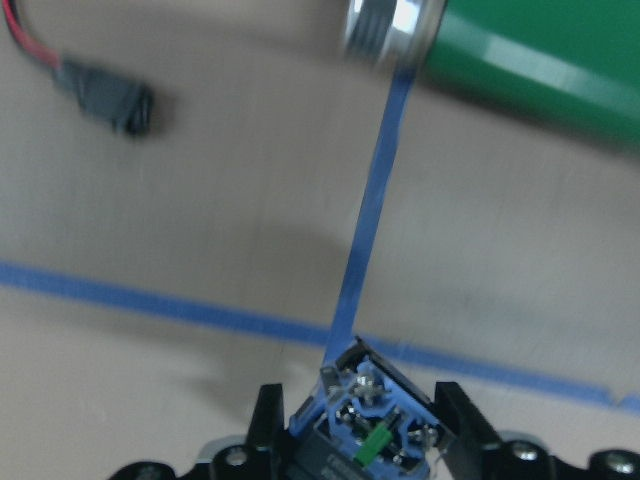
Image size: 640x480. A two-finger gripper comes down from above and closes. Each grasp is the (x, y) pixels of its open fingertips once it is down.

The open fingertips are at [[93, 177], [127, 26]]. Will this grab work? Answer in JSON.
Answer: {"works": true}

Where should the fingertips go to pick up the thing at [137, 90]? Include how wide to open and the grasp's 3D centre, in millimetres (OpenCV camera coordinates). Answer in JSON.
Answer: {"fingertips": [[87, 145], [119, 49]], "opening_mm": 43, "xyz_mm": [-92, -60, 195]}

